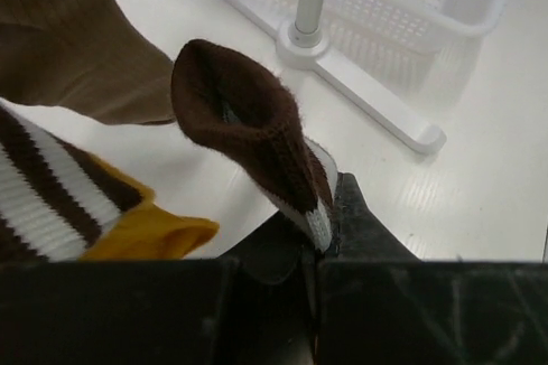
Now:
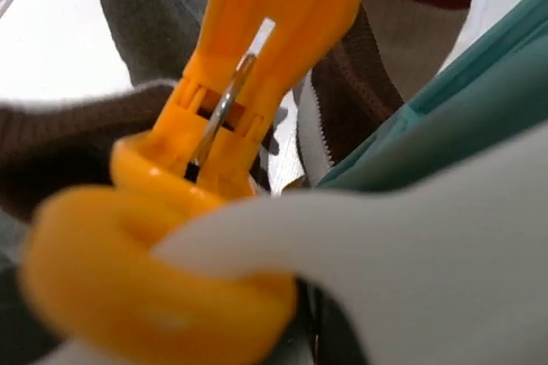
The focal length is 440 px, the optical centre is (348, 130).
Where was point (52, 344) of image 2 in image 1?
on the gripper
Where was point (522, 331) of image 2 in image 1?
on the gripper
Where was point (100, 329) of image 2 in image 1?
on the gripper
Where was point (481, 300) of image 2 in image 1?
moved
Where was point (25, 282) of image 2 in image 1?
on the gripper
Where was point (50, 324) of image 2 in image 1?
on the gripper
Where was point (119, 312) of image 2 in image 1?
on the gripper
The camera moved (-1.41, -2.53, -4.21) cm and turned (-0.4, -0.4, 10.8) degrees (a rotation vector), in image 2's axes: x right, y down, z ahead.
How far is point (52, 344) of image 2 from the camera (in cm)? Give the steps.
Same point in image 1: it moves with the camera, so can't triangulate
Depth by eye ≈ 3.0 cm
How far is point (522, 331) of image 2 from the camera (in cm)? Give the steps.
Same point in image 1: it moves with the camera, so can't triangulate
Depth by eye ≈ 3.1 cm
